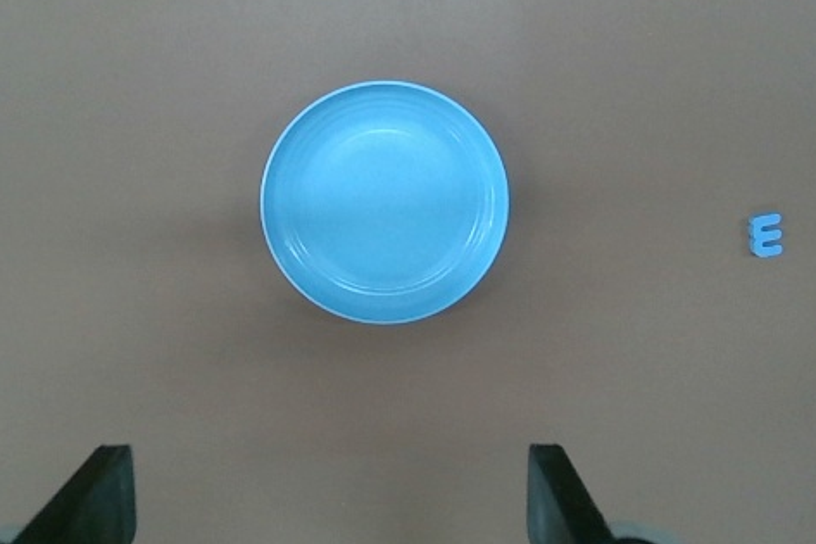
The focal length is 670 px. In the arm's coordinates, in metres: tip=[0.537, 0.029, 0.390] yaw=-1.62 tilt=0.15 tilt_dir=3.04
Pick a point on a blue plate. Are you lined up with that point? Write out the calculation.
Blue plate: at (387, 180)
Where the gripper would land: (365, 170)
Gap right in the picture ≈ 0.017 m
Gap up in the picture ≈ -0.008 m
Picture right, in the arm's axes = (cos(yaw), sin(yaw)) = (cos(-1.62), sin(-1.62)) = (-0.049, -0.999)
Picture up, in the arm's axes = (-sin(yaw), cos(yaw)) = (0.999, -0.049)
Move = gap right * picture right + gap up * picture up = 0.017 * (-0.049, -0.999) + (-0.008) * (0.999, -0.049) = (-0.009, -0.017) m
Target = tip + move = (0.537, 0.029) + (-0.009, -0.017) = (0.528, 0.012) m
Length of the move = sqrt((-0.009)^2 + (-0.017)^2) = 0.019 m
Lined up (within 0.02 m)? 0.019 < 0.02, so yes
